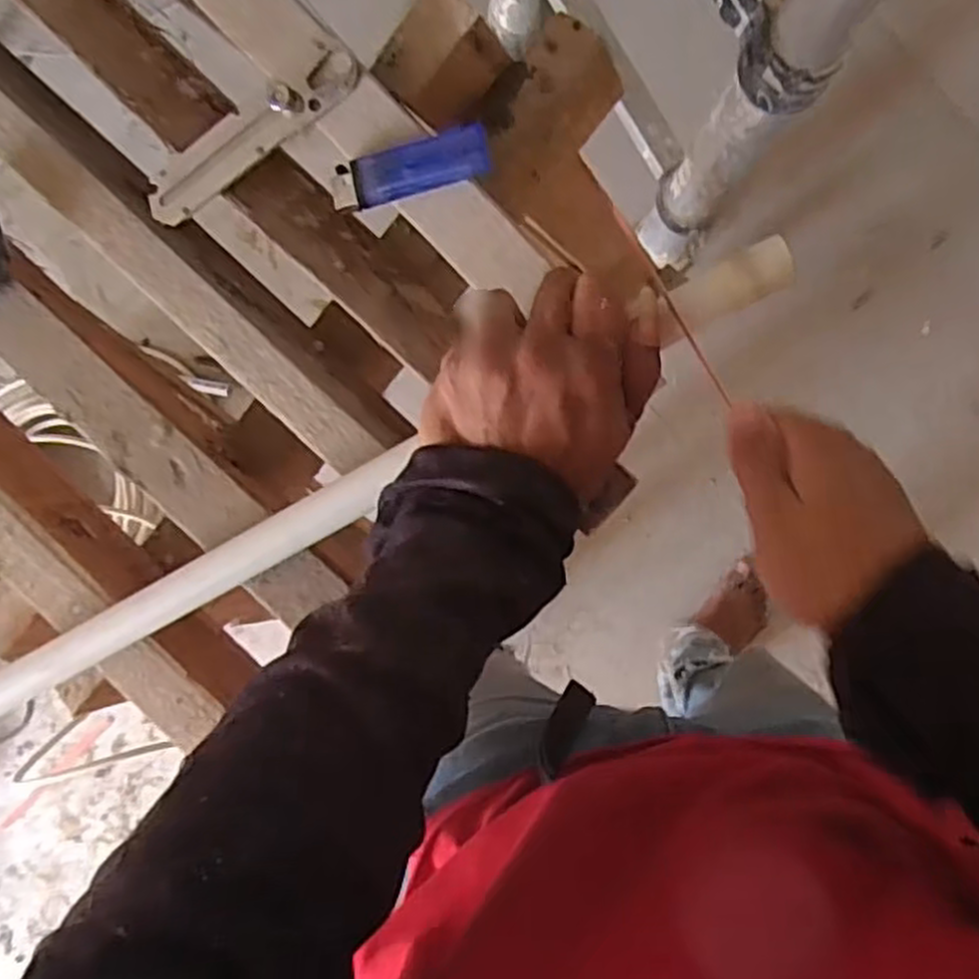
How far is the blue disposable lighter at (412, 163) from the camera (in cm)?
38.3
